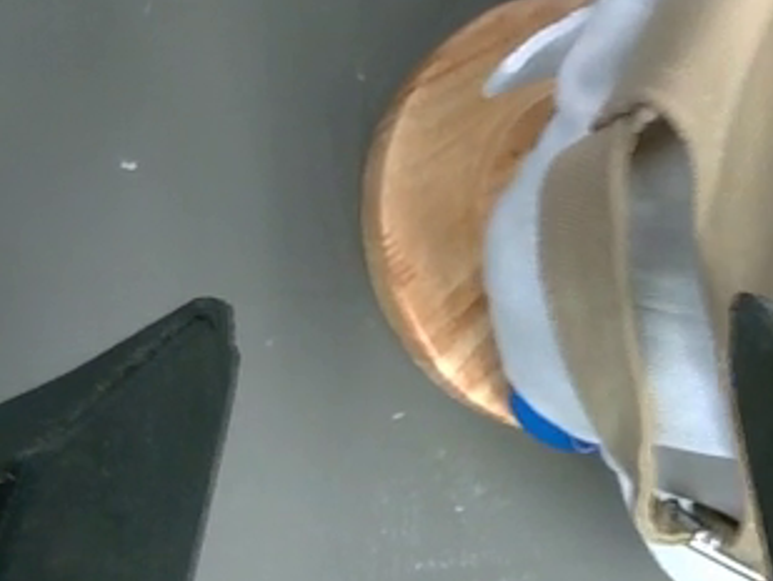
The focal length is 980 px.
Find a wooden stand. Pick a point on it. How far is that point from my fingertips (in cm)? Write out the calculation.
Where the fingertips would meet: pixel (477, 320), depth ≈ 14.9 cm
Wooden stand: pixel (449, 149), depth ≈ 32.2 cm
Ahead = object depth - fingertip depth = 32.2 - 14.9 = 17.3 cm
Right of the fingertips ≈ -0.8 cm
Down from the fingertips ≈ -3.4 cm
Total distance = √(ahead² + right² + down²) = √(17.3² + (-0.8)² + (-3.4)²) = 17.6 cm
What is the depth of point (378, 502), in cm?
32.9
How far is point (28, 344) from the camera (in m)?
0.29
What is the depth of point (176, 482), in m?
0.12
